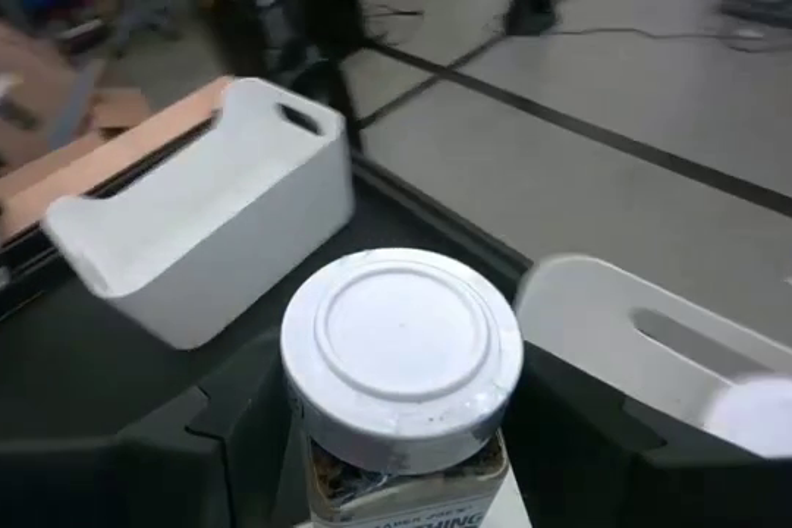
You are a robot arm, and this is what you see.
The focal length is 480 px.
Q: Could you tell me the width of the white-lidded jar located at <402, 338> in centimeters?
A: 4.2
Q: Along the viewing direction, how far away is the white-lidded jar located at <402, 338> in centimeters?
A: 8.8
